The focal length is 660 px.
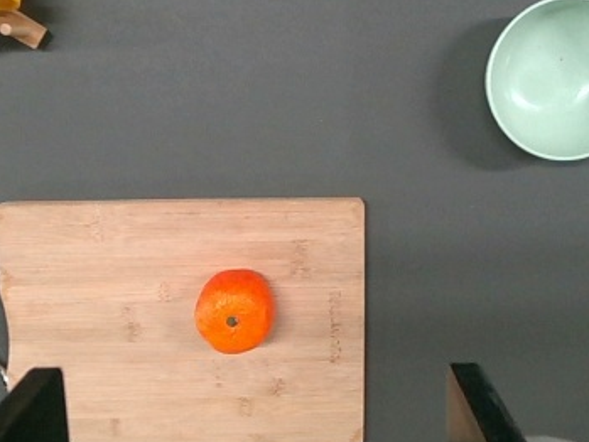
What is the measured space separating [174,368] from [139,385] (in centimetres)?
3.7

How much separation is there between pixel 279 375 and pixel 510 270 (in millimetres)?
235

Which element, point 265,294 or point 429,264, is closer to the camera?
point 265,294

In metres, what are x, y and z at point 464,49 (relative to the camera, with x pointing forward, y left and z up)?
(0.565, -0.151, 0.151)

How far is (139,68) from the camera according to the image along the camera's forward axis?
56.6 centimetres

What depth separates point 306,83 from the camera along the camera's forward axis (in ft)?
1.871

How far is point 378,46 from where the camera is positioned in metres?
0.563

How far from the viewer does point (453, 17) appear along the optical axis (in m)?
0.559

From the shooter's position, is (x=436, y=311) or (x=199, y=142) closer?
(x=199, y=142)

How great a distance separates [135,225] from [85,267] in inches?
2.39

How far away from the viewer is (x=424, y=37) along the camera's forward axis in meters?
0.562

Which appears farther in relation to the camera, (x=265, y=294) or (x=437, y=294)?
(x=437, y=294)

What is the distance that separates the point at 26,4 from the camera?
0.552 metres

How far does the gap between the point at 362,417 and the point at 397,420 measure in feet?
0.126

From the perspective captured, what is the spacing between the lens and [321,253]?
0.594 m

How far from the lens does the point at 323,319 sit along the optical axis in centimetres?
60.8

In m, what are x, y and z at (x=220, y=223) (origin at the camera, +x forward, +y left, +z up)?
(0.589, 0.066, -0.002)

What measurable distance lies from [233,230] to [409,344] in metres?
0.198

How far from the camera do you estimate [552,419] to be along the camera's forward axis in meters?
0.646

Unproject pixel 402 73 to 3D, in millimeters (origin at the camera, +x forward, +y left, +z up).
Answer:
(569, -96, 131)

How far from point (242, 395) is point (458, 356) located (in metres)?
0.206
